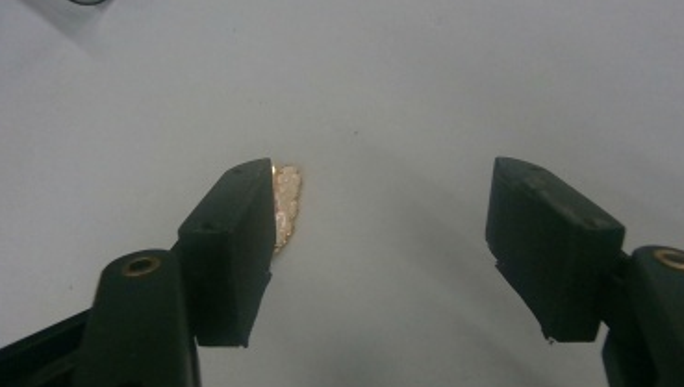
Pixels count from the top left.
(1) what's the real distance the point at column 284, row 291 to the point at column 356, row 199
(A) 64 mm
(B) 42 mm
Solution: (B) 42 mm
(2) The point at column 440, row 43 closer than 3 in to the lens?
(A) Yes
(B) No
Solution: (B) No
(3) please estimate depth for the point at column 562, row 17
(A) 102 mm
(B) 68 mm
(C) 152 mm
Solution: (C) 152 mm
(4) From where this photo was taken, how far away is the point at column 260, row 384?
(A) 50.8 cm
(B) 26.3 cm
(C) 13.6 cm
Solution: (C) 13.6 cm
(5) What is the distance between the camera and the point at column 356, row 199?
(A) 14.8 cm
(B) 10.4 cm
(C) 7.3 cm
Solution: (A) 14.8 cm
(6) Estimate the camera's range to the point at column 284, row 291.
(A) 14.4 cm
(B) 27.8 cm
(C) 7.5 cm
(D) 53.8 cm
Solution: (A) 14.4 cm
